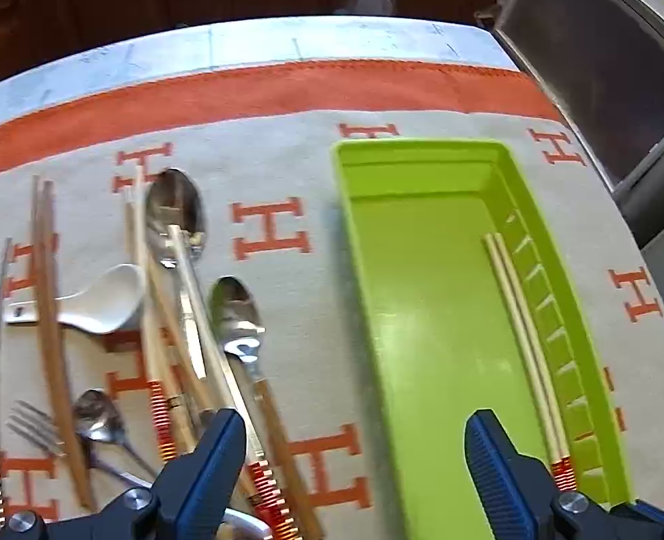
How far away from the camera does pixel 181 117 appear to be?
310 mm

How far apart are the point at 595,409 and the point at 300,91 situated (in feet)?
1.03

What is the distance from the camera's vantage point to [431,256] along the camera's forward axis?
25.6 centimetres

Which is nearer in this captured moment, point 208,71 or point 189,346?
point 189,346

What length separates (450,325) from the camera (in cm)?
23.3

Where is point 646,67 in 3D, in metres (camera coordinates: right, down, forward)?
(0.499, -0.347, 0.480)

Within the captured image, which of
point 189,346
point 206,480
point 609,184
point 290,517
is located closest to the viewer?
point 206,480

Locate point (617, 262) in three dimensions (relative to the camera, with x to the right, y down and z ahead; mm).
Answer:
(220, -11, 271)

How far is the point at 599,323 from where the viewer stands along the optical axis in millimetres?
244

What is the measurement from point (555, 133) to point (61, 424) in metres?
0.44

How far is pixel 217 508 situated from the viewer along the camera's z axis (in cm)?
8.4

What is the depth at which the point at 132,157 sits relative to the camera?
0.29 m

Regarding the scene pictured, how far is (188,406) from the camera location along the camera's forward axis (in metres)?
0.19

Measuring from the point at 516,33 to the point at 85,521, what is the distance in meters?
1.06

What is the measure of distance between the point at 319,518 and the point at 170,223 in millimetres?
184

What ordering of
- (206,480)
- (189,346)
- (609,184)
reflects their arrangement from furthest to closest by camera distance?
(609,184) > (189,346) > (206,480)

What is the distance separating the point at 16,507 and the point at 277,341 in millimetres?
193

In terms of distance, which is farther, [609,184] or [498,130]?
[609,184]

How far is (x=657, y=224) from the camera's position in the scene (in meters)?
0.57

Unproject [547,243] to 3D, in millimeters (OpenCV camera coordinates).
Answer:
(123, -18, 219)

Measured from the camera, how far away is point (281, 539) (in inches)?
6.56

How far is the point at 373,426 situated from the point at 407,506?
0.05 m

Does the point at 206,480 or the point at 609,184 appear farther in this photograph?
the point at 609,184
